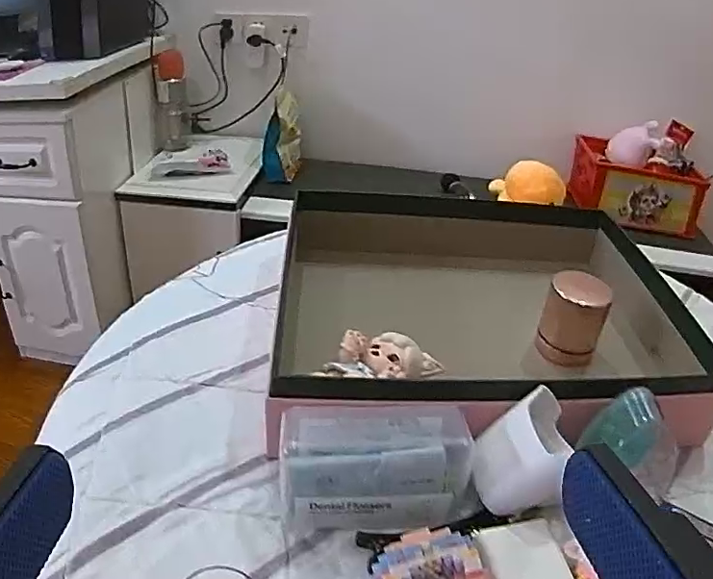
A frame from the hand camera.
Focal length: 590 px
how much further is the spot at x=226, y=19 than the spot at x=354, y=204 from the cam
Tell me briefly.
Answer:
Around 91 centimeters deeper.
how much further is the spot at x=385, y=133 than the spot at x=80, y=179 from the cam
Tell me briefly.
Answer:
Around 40 centimeters deeper.
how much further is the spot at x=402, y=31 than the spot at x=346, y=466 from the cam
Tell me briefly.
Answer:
Around 113 centimeters deeper.
